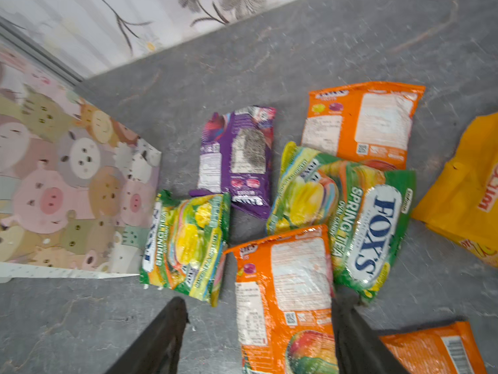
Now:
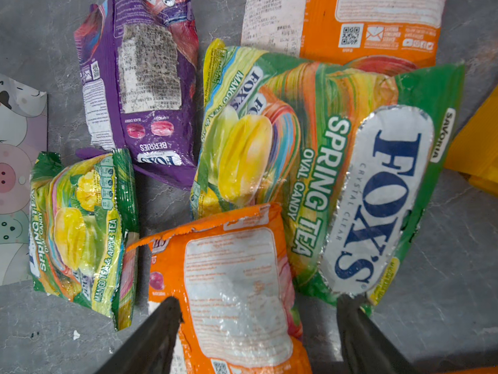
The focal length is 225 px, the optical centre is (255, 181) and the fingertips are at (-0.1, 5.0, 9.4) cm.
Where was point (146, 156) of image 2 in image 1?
[239, 197]
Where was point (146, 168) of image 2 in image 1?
[238, 205]
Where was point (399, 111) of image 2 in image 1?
[386, 187]
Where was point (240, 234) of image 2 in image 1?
[305, 240]
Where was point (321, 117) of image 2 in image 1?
[348, 187]
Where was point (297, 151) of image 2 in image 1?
[336, 201]
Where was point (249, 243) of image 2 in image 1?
[311, 245]
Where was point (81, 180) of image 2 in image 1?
[199, 208]
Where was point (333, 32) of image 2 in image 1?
[353, 146]
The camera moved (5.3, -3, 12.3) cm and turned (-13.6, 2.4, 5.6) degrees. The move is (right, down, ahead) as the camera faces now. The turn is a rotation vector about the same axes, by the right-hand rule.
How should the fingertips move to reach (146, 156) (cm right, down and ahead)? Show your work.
Match in image 1: (239, 197)
Lens distortion: small
With the camera's turn undone = (239, 197) rotated by (13.6, -2.4, -5.6) degrees = (228, 145)
Shift in x = 228 − 146 = 82 px
Pixels from centre = 228 − 255 = -27 px
Depth = (focal length × move right − pixels from centre × move ahead) ÷ shift = (225 × 5.3 − (-27) × 12.3) ÷ 82 = (1192.5 − (-332.1)) ÷ 82 = 1524.6 ÷ 82 = 18.6 cm
Right of the camera ≈ -9.0 cm
Down from the camera ≈ -1.9 cm
From the fingertips = (right, down, depth) − fingertips = (-9.0, -1.9, 18.6) − (-0.1, 5.0, 9.4) = (-8.9, -6.9, 9.2) cm
Is that point where the fingertips would close? no
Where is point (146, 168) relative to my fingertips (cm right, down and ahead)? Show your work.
Match in image 1: (238, 205)
Lens distortion: small
With the camera's turn undone = (238, 205) rotated by (13.6, -2.4, -5.6) degrees = (228, 153)
Shift in x = 228 − 146 = 82 px
Pixels from centre = 228 − 255 = -27 px
Depth = (focal length × move right − pixels from centre × move ahead) ÷ shift = (225 × 5.3 − (-27) × 12.3) ÷ 82 = (1192.5 − (-332.1)) ÷ 82 = 1524.6 ÷ 82 = 18.6 cm
Right of the camera = (x − centre x) × depth ÷ focal length = (146 − 255) × 18.6 ÷ 225 = -9.0 cm
Down from the camera = (y − centre y) × depth ÷ focal length = (168 − 181) × 18.6 ÷ 225 = -1.1 cm
From the fingertips = (right, down, depth) − fingertips = (-9.0, -1.1, 18.6) − (-0.1, 5.0, 9.4) = (-8.9, -6.1, 9.2) cm
Is that point where the fingertips would close? no
